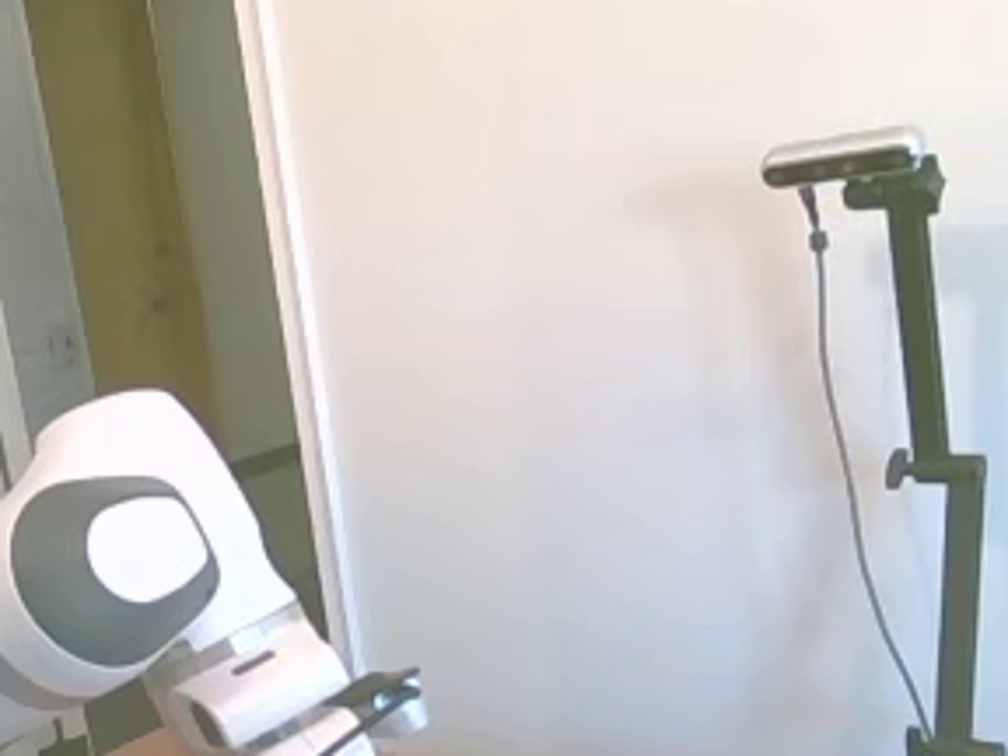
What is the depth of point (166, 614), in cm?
59.1
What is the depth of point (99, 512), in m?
0.582
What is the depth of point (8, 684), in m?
0.589
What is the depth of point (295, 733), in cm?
61.2
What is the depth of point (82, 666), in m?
0.576
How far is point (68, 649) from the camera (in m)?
0.569
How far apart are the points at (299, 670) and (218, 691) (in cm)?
4.2
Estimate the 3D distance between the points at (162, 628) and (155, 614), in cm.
0.9
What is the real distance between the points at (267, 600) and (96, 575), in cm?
11.3
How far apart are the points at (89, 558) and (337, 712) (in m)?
0.131
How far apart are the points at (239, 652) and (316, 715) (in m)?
0.056
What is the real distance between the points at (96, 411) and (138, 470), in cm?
4.0
